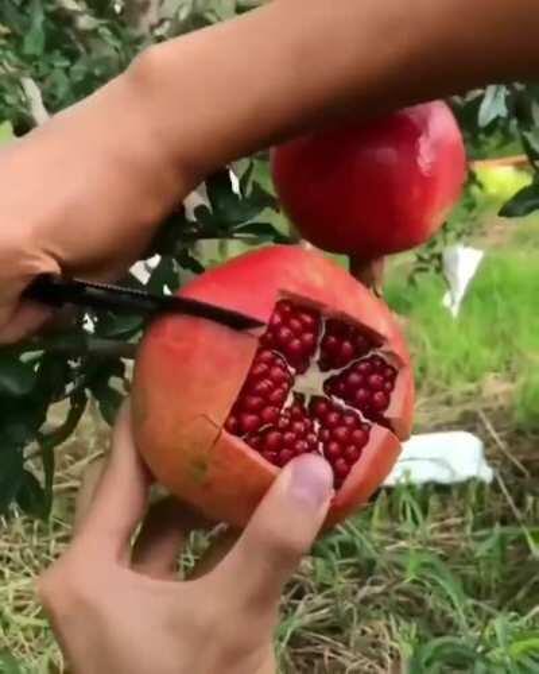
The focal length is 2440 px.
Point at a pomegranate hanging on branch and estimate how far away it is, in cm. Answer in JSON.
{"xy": [373, 184], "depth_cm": 113.0}
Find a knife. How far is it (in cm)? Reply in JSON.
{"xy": [128, 301], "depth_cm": 103.8}
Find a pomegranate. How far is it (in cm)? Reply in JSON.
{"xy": [272, 384], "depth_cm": 103.9}
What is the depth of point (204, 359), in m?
1.027
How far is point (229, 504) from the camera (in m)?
1.036
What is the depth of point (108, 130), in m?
1.047
